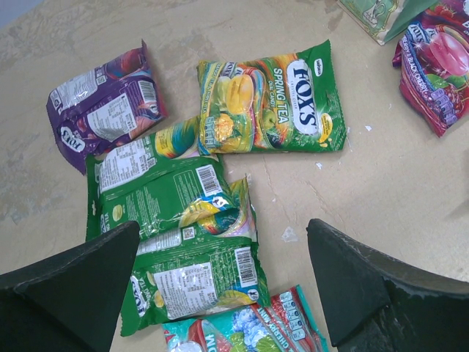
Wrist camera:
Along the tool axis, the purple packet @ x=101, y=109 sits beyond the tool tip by 22.1 centimeters.
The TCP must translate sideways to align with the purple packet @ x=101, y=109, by 16.1 centimeters to the left.
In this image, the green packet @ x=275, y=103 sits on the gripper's right.
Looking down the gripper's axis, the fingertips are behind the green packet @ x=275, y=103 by 19.1 centimeters.
